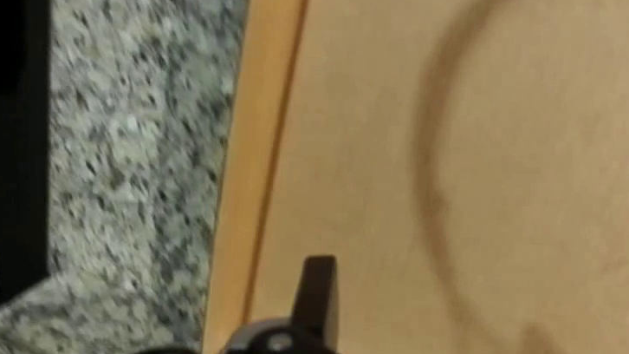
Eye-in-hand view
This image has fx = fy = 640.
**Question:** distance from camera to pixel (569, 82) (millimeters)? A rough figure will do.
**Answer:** 285

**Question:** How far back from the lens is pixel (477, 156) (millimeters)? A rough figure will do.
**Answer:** 315

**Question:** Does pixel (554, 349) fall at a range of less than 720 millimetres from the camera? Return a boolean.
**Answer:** true

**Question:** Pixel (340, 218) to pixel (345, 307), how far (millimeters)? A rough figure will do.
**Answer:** 58

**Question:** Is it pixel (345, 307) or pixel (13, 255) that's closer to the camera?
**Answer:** pixel (345, 307)

